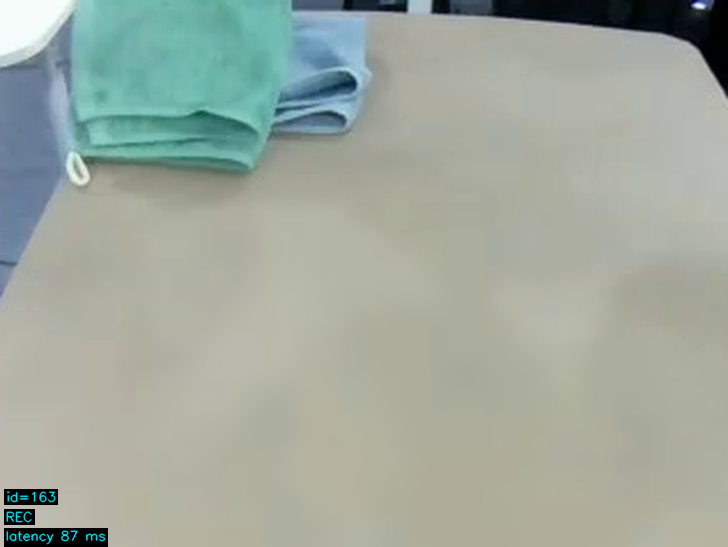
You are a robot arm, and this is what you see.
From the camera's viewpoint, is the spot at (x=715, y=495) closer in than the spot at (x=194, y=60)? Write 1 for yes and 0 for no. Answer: 1
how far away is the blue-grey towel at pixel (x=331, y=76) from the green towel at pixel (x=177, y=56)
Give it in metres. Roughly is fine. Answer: 0.14
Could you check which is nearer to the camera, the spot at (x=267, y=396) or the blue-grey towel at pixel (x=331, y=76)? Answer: spot at (x=267, y=396)
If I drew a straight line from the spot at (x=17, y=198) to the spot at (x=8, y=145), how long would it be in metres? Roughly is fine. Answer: 0.31
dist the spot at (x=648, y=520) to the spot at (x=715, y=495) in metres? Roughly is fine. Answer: 0.05
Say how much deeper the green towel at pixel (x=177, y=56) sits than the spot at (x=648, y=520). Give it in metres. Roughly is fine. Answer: 0.22
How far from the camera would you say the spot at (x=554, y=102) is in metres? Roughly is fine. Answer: 0.74
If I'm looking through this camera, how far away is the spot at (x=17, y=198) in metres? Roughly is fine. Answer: 2.18
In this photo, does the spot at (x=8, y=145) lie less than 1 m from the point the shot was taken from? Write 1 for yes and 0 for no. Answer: 0
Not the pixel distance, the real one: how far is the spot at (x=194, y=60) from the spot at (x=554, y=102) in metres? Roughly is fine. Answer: 0.32
